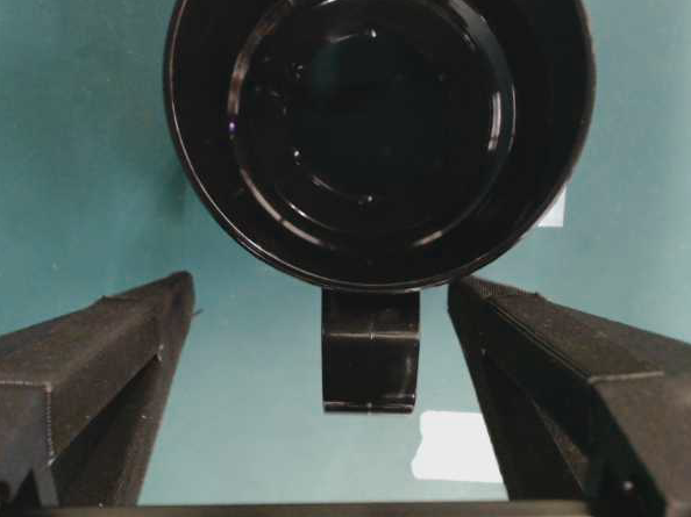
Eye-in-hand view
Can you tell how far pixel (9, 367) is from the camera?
approximately 92mm
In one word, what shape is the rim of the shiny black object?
round
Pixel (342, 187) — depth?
approximately 180mm
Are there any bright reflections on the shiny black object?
Yes, light reflects off its glossy surface in several bright spots and streaks.
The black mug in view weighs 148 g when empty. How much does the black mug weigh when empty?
148 g
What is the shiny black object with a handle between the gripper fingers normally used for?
holding drinks
